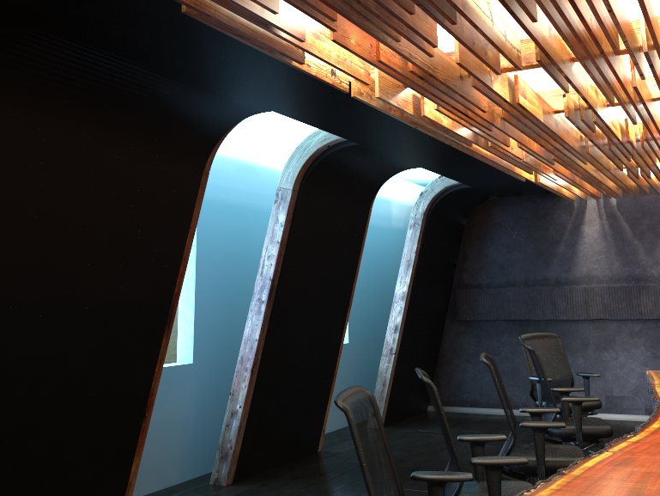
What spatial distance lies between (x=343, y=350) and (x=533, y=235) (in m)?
3.21

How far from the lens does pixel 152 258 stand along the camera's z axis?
570 centimetres

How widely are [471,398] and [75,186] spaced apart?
785 centimetres

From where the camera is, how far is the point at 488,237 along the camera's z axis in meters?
11.3

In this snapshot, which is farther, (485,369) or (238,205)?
(485,369)

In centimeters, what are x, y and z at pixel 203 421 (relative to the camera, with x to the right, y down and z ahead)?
(-123, 167, 783)

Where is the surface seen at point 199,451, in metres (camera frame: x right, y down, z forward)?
(-1.25, 1.93, 7.77)

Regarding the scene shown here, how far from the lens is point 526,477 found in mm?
5582

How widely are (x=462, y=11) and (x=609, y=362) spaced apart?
8191mm

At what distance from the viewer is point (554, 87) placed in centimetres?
699

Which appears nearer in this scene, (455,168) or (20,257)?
(20,257)

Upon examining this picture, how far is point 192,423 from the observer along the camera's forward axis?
25.2 ft

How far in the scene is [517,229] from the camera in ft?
36.4

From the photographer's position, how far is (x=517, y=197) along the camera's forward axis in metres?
11.1

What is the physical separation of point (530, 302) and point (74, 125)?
7813 mm

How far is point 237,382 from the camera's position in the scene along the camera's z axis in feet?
24.1

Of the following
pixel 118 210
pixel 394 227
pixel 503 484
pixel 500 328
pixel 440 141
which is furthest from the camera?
pixel 394 227

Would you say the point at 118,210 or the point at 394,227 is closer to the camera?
the point at 118,210

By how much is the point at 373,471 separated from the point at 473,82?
7.85 feet

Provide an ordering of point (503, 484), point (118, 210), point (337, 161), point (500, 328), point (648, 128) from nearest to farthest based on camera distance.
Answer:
1. point (503, 484)
2. point (118, 210)
3. point (648, 128)
4. point (337, 161)
5. point (500, 328)

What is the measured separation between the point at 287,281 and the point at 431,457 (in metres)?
2.53

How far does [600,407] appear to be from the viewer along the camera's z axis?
794cm

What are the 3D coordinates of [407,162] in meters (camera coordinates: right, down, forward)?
(0.83, -0.90, 7.99)
